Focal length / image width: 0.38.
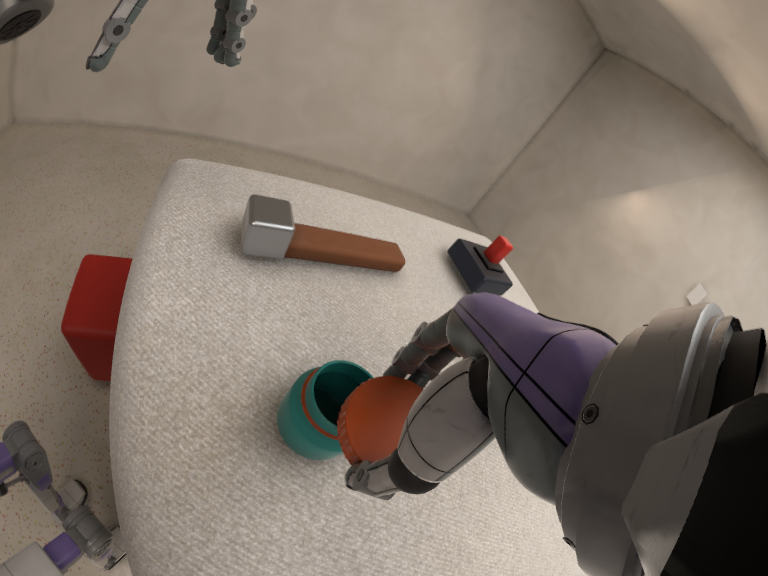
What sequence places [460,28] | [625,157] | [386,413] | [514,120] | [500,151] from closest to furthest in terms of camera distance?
[386,413]
[460,28]
[625,157]
[514,120]
[500,151]

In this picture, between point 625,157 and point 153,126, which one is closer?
point 153,126

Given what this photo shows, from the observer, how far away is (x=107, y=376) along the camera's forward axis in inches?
25.09

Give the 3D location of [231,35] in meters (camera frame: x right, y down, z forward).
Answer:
(-0.117, -0.194, 0.146)

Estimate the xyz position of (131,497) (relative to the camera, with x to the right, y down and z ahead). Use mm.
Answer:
(-214, 178, 137)

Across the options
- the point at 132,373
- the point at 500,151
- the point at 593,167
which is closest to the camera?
the point at 132,373

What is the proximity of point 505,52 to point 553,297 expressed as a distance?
2481 mm

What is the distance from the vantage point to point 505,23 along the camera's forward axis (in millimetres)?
1706

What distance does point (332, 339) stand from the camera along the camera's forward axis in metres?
0.368

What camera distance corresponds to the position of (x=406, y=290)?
0.519m

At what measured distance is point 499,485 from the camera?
33.6cm

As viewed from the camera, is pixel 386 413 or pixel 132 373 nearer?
pixel 386 413

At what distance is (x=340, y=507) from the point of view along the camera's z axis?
0.762 ft

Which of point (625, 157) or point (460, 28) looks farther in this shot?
point (625, 157)

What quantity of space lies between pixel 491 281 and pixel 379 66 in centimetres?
218.9

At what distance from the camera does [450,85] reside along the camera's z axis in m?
2.179

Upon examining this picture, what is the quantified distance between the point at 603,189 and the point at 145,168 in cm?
381.5

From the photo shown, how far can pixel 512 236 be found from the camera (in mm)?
3145

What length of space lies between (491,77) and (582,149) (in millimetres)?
1233

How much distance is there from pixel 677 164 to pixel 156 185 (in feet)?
13.429

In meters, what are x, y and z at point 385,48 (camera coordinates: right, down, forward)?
(0.012, -1.868, 1.770)

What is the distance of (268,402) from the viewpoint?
0.271m

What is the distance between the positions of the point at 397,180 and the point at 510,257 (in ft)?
5.036
